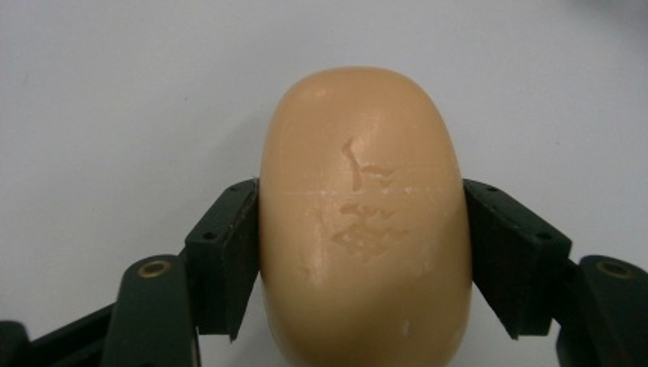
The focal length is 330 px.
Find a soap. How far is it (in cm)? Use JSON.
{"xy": [366, 240], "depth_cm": 7.6}
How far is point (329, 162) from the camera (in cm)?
8.1
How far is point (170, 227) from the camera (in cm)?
13.5
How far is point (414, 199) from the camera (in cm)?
7.9
